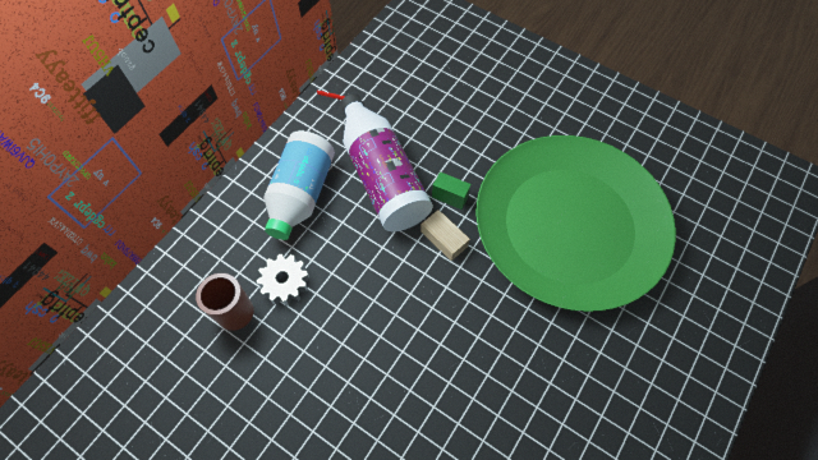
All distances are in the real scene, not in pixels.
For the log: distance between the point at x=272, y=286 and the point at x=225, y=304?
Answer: 6.2 centimetres
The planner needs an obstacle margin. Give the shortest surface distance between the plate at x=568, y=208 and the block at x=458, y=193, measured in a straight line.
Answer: 1.2 centimetres
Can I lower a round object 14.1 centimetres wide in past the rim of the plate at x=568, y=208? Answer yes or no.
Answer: yes
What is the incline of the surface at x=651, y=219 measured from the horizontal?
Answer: 27°
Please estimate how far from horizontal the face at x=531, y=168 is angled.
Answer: 25°
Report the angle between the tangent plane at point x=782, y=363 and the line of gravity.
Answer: 0°
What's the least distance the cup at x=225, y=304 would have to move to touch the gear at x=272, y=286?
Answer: 1.5 centimetres
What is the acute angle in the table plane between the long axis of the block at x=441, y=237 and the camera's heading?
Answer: 43°
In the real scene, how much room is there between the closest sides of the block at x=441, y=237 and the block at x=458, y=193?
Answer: 2.4 centimetres
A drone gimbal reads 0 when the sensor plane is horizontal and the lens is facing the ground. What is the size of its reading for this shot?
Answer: 26°
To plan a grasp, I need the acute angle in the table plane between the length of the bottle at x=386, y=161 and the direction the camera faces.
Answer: 24°
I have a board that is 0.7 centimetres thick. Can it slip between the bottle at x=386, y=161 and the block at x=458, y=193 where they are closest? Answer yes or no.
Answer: yes
